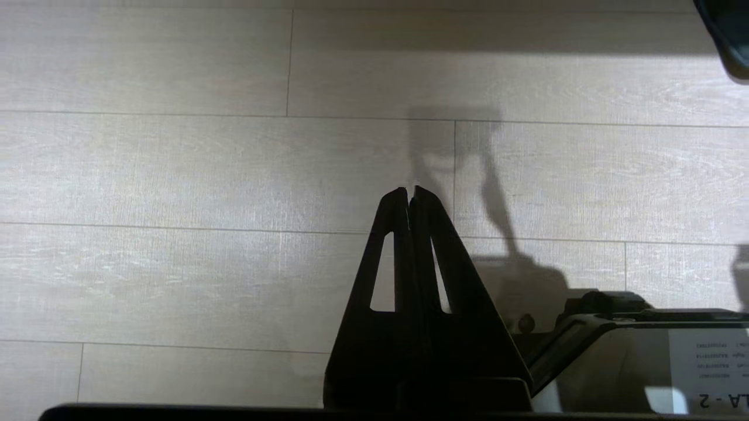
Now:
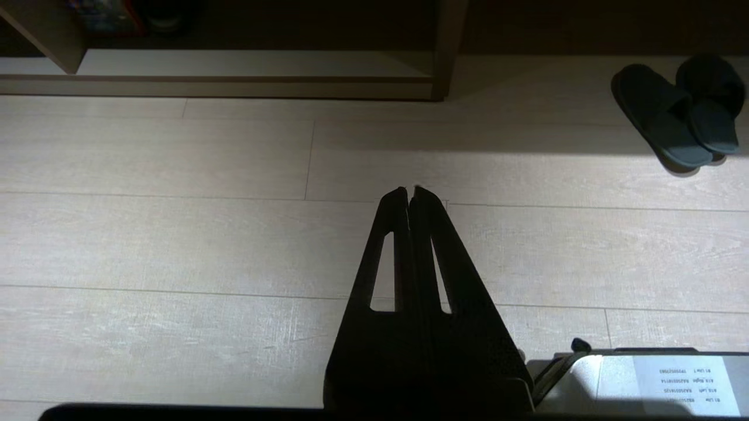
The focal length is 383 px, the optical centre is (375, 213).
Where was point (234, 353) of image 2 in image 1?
[221, 292]
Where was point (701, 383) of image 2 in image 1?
[742, 358]
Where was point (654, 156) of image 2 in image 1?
[716, 57]
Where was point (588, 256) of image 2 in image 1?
[615, 183]
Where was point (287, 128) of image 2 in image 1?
[258, 20]
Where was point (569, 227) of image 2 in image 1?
[597, 149]
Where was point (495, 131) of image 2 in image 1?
[522, 23]
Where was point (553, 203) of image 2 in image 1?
[583, 119]
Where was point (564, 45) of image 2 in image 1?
out of view
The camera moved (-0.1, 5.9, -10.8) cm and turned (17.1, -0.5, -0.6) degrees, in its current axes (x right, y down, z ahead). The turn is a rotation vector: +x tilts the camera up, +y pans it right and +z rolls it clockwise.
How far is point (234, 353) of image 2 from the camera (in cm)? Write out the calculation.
Same point in image 1: (221, 292)
Lens distortion: small
Without the rotation = (221, 292) rotated by (-17.1, 0.5, 0.6) degrees = (206, 421)
Shift in y = 421 - 353 = 68 px
Pixels from centre = 421 - 213 = 208 px
Depth = (focal length × move down - pixels from centre × move ahead) / shift = (383 × 5.9 - 208 × (-10.8)) / 68 = (2259.7 - (-2246.4)) / 68 = 4506.1 / 68 = 66.3 cm
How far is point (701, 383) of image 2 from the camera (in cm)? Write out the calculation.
Same point in image 1: (742, 358)
Lens distortion: small
Without the rotation = (742, 358) rotated by (-17.1, 0.5, 0.6) degrees = (816, 518)
Shift in y = 518 - 383 = 135 px
Pixels from centre = 518 - 213 = 305 px
Depth = (focal length × move down - pixels from centre × move ahead) / shift = (383 × 5.9 - 305 × (-10.8)) / 135 = (2259.7 - (-3294)) / 135 = 5553.7 / 135 = 41.1 cm
